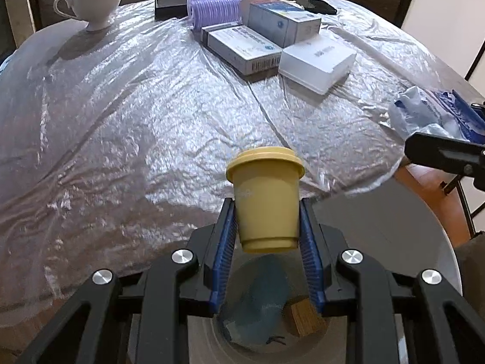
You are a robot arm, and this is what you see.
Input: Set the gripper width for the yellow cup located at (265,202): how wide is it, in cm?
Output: Just about 2.6 centimetres.
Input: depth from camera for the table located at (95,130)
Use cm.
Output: Roughly 17.0 centimetres from the viewpoint.
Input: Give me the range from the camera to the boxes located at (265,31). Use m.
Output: Estimated at 0.277 metres.
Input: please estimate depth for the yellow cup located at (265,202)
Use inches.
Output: Around 3.9 inches.
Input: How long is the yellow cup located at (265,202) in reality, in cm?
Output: 4.1 centimetres.
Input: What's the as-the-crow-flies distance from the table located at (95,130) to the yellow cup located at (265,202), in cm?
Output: Estimated: 15.0 centimetres.
